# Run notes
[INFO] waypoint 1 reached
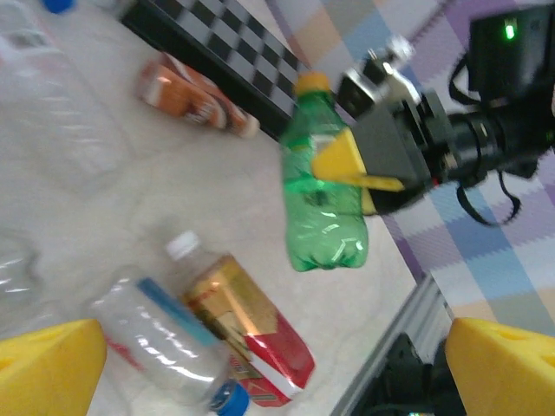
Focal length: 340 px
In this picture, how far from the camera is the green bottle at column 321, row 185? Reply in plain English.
Estimated at 10.0 in.
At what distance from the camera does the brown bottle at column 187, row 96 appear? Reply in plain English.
Its depth is about 14.9 in.
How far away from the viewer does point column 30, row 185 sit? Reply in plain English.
Approximately 11.3 in.
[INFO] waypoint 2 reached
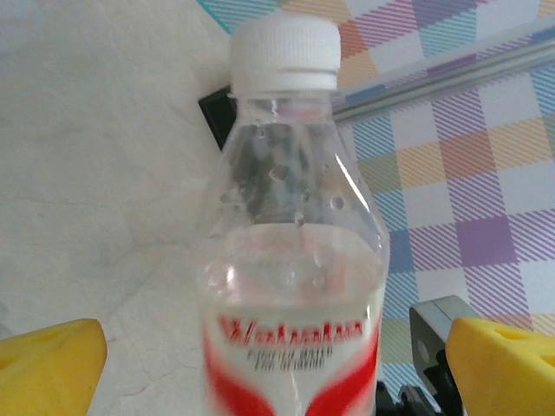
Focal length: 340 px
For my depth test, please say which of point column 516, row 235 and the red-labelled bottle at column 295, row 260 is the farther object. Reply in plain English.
That's point column 516, row 235.
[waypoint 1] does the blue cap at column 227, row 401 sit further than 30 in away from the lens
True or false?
false
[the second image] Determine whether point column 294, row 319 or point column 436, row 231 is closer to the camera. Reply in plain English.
Point column 294, row 319 is the nearer one.
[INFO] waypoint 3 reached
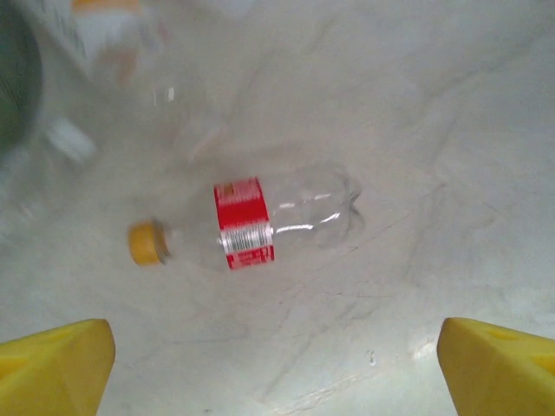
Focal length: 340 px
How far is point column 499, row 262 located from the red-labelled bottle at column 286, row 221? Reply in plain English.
They're about 7.9 in apart.
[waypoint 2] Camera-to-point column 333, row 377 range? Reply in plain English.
It's 3.5 in away.
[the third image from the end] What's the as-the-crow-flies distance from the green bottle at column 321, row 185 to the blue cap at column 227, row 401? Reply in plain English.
I get 7.9 in.
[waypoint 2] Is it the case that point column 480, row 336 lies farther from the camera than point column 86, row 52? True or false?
false
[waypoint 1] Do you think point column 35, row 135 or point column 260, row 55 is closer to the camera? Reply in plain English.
Point column 35, row 135 is the nearer one.
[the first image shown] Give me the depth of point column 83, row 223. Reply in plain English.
About 11.9 in.
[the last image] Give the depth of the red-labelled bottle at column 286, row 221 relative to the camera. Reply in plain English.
It's about 9.6 in away.
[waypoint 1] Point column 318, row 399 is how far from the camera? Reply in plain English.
Depth: 15.9 in.
